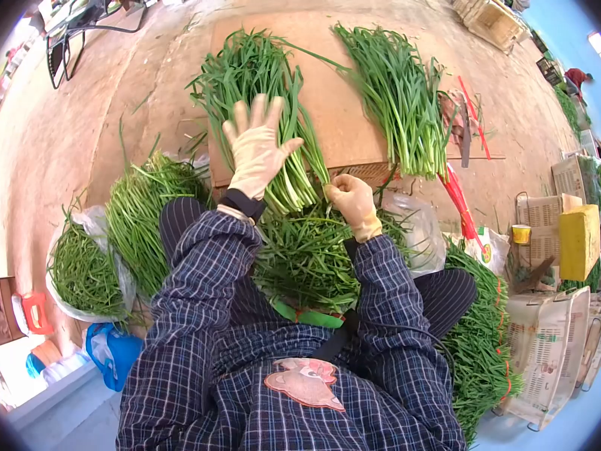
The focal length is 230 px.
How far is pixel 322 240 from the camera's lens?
0.600 metres

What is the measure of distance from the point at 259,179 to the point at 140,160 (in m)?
0.835

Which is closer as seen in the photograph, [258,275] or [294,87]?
[294,87]

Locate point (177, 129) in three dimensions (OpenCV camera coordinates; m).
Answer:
(-0.541, -0.421, 0.844)

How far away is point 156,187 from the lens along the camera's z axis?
2.210 feet

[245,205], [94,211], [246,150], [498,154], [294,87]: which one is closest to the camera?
[245,205]

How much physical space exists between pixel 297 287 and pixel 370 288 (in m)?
0.278

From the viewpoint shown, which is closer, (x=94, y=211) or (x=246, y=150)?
(x=246, y=150)

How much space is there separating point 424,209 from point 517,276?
1165 millimetres

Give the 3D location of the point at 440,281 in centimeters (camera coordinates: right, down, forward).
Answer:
(31.6, 12.5, 43.8)

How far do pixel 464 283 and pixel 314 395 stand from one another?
1.325 ft

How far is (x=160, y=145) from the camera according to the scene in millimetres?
833

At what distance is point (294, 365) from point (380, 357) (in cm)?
16.8

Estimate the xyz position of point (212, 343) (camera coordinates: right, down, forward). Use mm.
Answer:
(-120, 158, 265)

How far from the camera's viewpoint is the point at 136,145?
2.698 ft

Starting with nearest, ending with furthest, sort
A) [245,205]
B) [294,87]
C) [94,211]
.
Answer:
[245,205]
[294,87]
[94,211]

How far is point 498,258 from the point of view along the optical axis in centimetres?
94.6

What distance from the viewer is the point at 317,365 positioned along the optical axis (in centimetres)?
26.6

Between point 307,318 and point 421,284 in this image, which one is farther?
point 307,318

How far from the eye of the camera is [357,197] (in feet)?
1.276

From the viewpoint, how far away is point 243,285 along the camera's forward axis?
0.414 metres

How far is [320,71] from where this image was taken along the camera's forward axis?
49.3 centimetres

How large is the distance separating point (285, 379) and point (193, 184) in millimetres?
693
